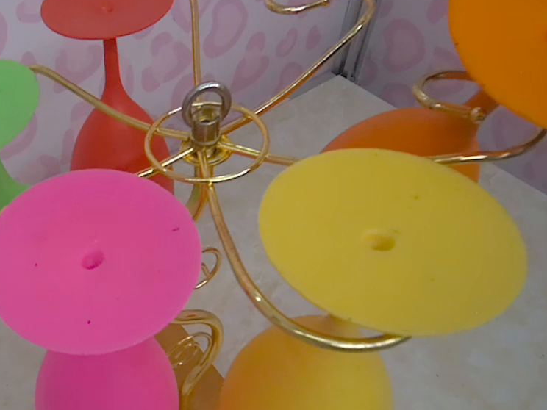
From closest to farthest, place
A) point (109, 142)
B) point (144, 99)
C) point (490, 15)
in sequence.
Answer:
point (490, 15)
point (109, 142)
point (144, 99)

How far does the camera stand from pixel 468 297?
169 millimetres

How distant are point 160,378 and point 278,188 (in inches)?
4.08

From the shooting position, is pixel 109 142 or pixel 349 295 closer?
pixel 349 295

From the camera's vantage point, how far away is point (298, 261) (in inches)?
6.61

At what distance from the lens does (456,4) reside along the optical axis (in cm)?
20.6

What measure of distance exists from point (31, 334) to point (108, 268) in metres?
0.036

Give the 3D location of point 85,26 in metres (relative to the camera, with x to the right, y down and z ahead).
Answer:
(-0.101, -0.093, 0.269)

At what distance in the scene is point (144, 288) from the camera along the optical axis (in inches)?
6.26

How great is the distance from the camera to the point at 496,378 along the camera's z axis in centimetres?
56.4

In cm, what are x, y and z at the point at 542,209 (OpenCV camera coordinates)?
(29.1, 1.5, 73.6)

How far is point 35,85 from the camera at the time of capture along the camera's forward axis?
0.237m

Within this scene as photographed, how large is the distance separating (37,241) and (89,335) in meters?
0.042

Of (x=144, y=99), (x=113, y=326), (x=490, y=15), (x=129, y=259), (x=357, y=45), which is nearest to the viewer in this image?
(x=113, y=326)

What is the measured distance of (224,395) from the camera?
0.828 feet

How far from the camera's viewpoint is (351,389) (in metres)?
0.224

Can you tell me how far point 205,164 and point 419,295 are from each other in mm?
110

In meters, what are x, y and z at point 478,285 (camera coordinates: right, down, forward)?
(0.055, 0.023, 0.172)

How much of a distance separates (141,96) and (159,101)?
0.032 meters

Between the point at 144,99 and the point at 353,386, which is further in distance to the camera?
the point at 144,99

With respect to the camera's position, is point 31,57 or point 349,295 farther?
point 31,57

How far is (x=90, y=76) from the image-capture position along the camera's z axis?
1.945ft
